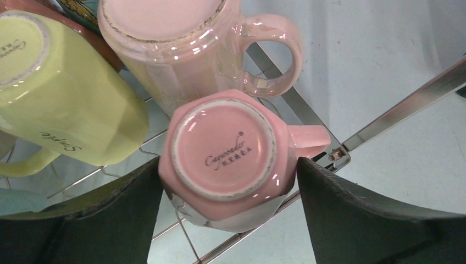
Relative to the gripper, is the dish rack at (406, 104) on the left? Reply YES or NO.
NO
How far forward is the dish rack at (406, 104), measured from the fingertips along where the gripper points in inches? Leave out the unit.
0.4
